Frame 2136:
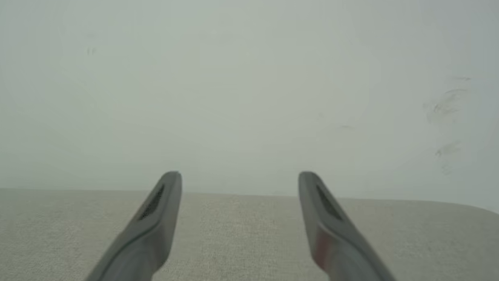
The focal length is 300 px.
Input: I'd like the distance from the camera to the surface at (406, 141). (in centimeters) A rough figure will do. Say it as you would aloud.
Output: Sixty-four centimetres.
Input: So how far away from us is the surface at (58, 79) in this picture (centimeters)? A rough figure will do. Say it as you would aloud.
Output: Sixty-nine centimetres.
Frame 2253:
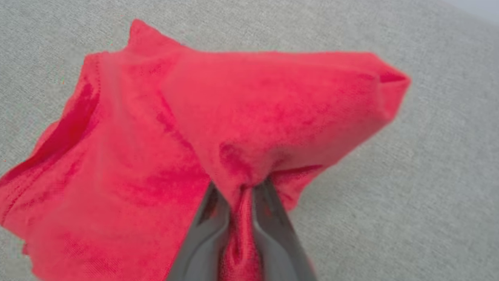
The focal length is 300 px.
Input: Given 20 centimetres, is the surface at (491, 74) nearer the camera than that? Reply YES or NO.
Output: NO.
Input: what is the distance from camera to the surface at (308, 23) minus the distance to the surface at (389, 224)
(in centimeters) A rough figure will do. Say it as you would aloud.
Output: Seven centimetres.
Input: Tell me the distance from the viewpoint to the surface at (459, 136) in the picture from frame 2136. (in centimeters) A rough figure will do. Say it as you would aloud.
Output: Sixty-two centimetres.
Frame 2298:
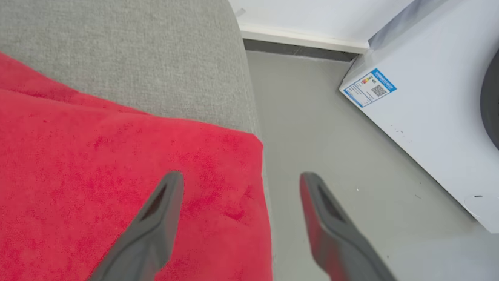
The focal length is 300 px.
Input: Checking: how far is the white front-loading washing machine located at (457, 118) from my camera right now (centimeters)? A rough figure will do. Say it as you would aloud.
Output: Sixty-seven centimetres.
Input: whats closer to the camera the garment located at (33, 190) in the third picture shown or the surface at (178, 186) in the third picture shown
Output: The surface at (178, 186) in the third picture shown.
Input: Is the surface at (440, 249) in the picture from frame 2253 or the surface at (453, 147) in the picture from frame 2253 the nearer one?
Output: The surface at (440, 249) in the picture from frame 2253.
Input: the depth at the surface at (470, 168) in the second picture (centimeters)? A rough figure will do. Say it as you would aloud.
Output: Twenty-four centimetres.
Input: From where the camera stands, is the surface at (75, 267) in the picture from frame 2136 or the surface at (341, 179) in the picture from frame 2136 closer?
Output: The surface at (75, 267) in the picture from frame 2136.
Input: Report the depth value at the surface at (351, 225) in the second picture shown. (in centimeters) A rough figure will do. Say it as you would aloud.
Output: Twenty-one centimetres.
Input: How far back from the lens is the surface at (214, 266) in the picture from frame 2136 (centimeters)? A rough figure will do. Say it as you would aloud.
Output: Thirty-two centimetres.
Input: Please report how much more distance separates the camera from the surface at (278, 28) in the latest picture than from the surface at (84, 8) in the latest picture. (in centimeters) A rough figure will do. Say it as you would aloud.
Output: Forty-four centimetres.
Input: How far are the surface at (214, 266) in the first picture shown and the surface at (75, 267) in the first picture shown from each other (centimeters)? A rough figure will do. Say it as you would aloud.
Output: Sixteen centimetres.
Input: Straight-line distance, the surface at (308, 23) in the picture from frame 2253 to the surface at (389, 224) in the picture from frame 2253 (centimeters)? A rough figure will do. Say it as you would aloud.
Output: Nineteen centimetres.
